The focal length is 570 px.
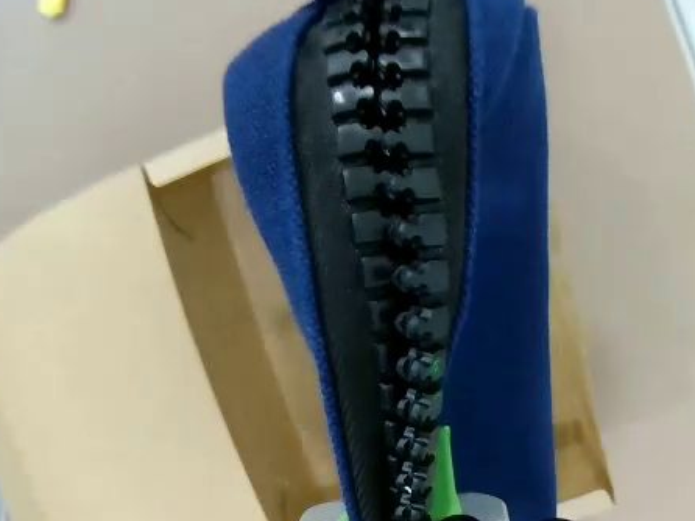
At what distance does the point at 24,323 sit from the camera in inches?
12.05

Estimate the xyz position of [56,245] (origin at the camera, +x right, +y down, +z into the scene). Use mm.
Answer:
(-164, -11, 292)

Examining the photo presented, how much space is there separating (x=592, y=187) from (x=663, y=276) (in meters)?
0.073

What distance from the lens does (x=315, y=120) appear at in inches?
3.35

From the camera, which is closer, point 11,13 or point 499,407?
point 499,407

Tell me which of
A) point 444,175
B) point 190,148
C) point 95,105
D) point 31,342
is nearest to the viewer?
point 444,175

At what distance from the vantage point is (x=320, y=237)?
0.087m

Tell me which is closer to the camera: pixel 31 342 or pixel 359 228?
pixel 359 228

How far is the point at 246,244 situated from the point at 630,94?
260mm

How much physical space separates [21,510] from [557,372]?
0.374 meters

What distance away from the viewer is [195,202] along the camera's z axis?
321 mm

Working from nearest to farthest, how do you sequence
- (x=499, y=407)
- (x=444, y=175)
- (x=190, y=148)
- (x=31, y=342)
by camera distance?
(x=444, y=175) < (x=499, y=407) < (x=190, y=148) < (x=31, y=342)

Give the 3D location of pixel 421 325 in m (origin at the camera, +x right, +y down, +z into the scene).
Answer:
(0.012, 0.010, 0.087)

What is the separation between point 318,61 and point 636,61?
30.8cm

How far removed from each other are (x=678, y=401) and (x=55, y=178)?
463 millimetres

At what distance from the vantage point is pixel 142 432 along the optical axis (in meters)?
0.290

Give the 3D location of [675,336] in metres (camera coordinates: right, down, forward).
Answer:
(0.211, 0.046, 0.319)

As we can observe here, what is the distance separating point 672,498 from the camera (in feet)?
1.073

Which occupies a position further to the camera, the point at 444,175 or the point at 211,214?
the point at 211,214

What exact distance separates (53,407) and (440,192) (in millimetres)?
311

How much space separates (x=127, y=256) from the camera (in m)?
0.280

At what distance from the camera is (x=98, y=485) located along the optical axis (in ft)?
0.998

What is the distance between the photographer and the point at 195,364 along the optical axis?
0.910 feet
